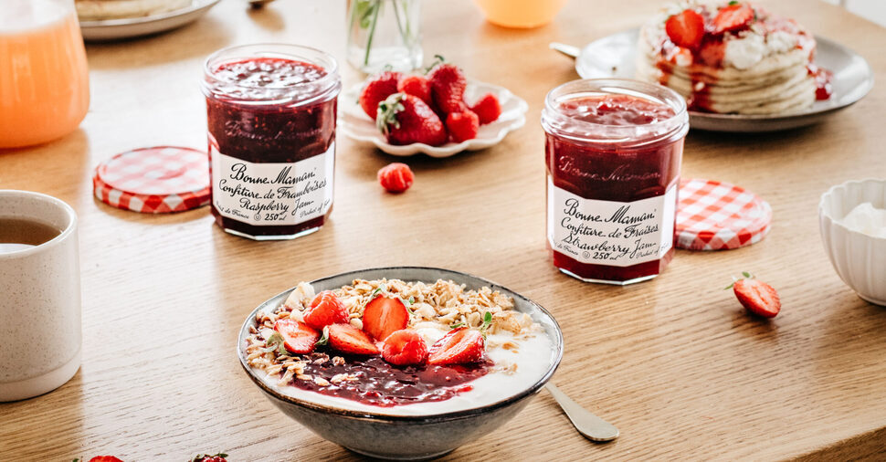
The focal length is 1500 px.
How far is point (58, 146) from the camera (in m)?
0.940
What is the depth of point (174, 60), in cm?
107.9
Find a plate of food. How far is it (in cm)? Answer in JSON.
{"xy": [429, 112], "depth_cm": 91.2}
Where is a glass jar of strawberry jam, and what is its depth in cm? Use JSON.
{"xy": [613, 177], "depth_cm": 77.0}
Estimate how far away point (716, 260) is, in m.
0.822
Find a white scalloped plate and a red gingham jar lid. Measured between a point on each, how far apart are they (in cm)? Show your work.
White scalloped plate: at (473, 91), depth ~ 99.1 cm
Red gingham jar lid: at (154, 180), depth ~ 88.4 cm
Offset in the image plane ~ 20.0 cm
Depth offset = 99.1 - 88.4 = 10.7 cm
Straight-line distance = sqrt(offset in the image plane**2 + depth offset**2) = sqrt(20.0**2 + 10.7**2) = 22.7 cm
